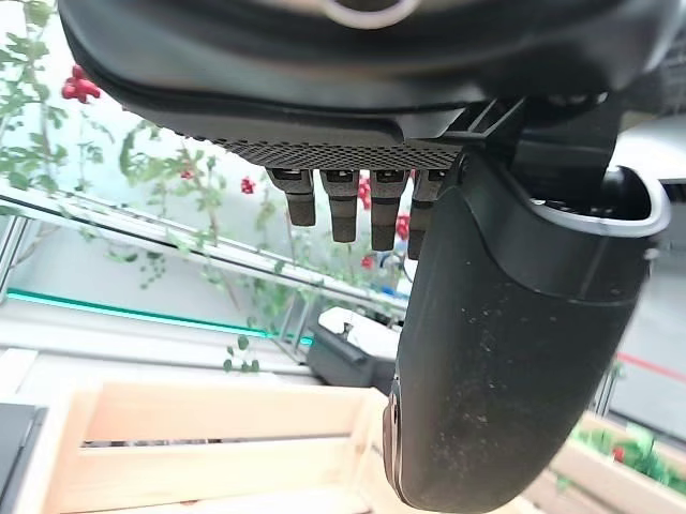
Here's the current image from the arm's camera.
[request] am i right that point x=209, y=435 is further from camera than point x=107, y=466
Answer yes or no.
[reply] Yes
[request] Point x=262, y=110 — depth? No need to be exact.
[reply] Around 57 millimeters
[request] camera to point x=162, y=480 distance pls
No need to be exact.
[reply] Around 311 millimeters
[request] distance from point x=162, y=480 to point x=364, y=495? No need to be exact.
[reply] Around 245 millimeters
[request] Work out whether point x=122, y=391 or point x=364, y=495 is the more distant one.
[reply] Point x=364, y=495
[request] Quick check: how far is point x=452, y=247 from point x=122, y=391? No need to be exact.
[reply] Around 341 millimeters
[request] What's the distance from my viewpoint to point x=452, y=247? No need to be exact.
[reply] Around 61 millimeters
